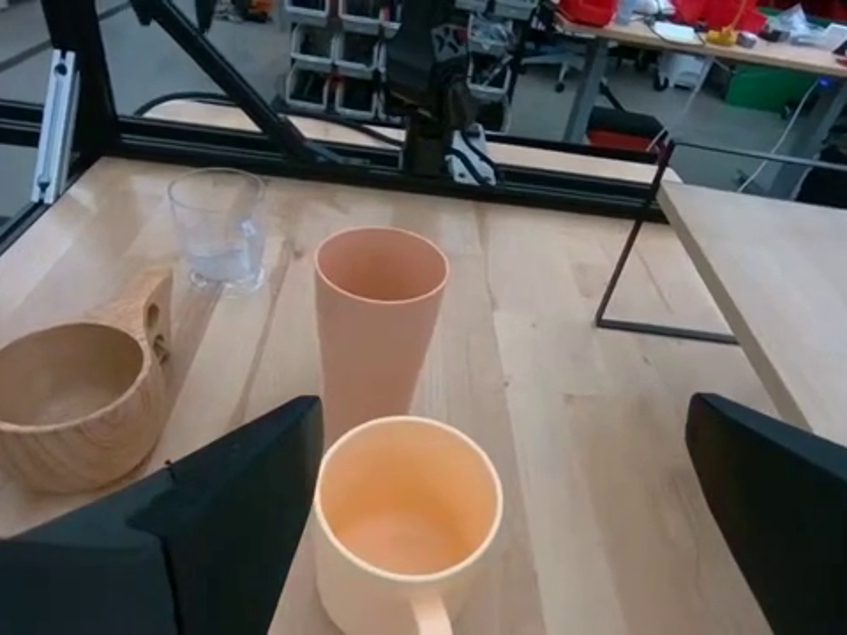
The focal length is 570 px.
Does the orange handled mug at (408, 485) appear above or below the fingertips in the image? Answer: below
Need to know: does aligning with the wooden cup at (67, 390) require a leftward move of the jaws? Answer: yes
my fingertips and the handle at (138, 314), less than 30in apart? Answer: yes
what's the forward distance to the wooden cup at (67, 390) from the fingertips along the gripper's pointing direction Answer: 22.0cm
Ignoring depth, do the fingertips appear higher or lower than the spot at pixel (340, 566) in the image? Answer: higher
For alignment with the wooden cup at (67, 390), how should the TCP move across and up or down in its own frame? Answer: left by 25.0cm, down by 11.0cm
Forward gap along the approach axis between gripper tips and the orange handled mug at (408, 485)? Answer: 16.4cm
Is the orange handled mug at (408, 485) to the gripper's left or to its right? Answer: left
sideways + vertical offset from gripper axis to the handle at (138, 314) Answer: left by 20.6cm, down by 6.5cm
